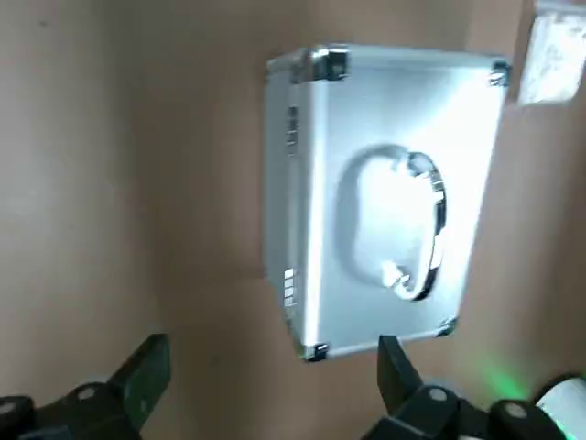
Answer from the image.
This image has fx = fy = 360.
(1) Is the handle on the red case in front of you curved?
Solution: The handle is curved, but the case is silver, not red.
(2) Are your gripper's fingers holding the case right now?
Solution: No, my gripper's fingers are apart and not holding the case.
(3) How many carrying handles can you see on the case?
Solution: I can see one carrying handle on the case.
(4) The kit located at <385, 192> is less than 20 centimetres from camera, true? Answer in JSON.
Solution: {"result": false}
